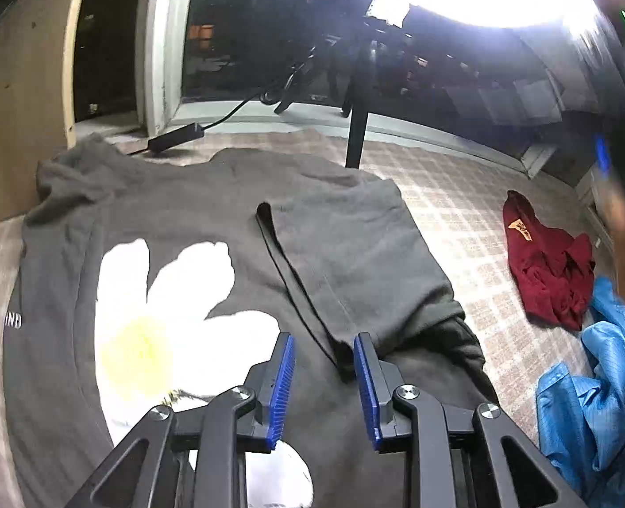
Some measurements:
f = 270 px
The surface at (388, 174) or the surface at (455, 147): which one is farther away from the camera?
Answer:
surface at (455, 147)
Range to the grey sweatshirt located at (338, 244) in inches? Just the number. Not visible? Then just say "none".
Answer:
7.8
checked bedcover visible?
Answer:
Yes
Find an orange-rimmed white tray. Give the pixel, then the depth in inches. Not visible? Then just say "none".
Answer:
none
